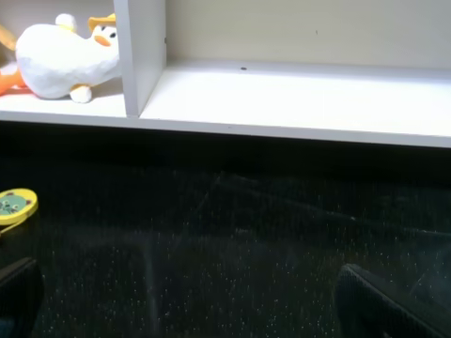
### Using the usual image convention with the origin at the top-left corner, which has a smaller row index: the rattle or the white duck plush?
The white duck plush

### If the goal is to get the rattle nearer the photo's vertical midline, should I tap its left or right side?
Left

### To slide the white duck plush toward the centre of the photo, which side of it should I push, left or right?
Left

